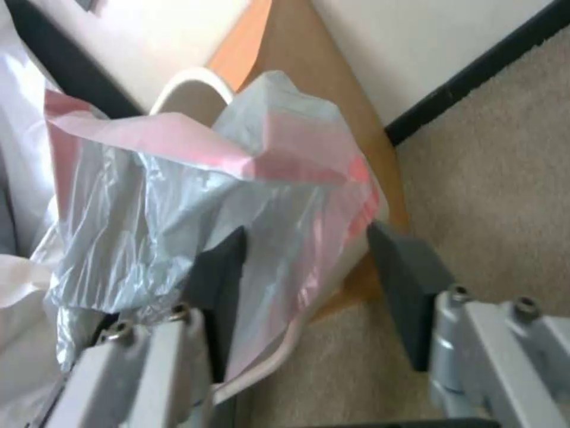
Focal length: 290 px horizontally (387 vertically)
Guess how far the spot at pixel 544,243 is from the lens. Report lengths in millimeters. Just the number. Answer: 447
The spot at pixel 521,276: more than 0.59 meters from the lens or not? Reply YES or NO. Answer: NO
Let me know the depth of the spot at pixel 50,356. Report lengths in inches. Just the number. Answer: 15.7
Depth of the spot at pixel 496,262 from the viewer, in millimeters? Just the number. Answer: 482
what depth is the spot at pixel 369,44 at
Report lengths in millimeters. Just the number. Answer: 614
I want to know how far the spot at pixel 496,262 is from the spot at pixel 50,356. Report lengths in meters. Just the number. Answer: 0.692
